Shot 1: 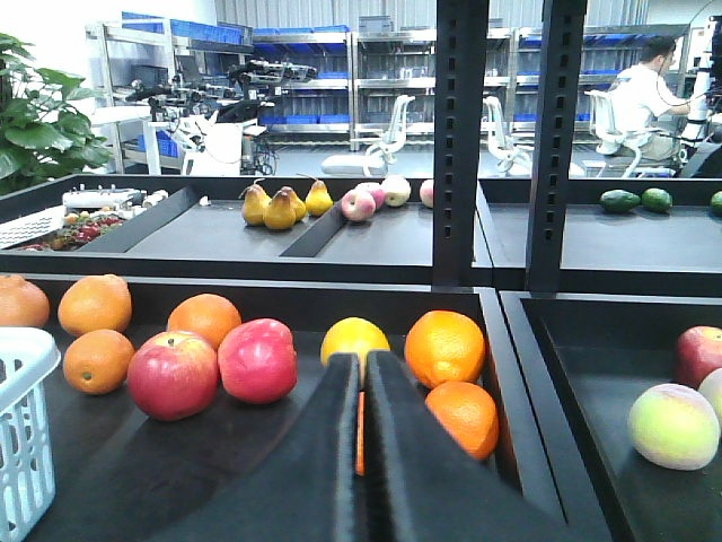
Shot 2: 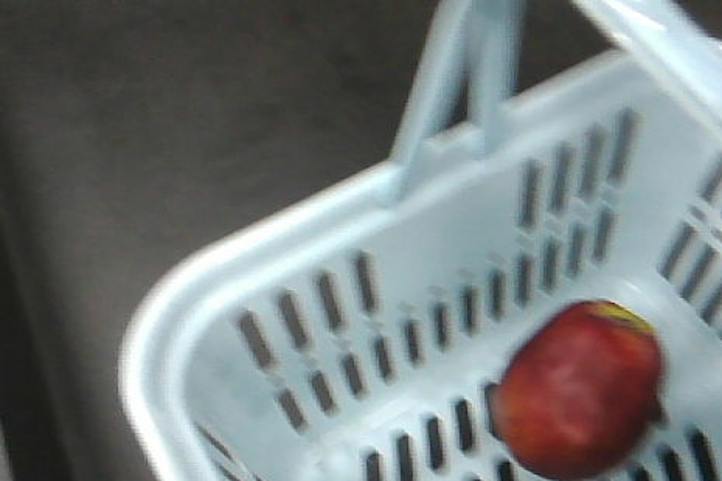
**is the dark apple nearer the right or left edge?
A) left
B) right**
B) right

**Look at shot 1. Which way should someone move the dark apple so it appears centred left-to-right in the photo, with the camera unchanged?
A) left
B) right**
B) right

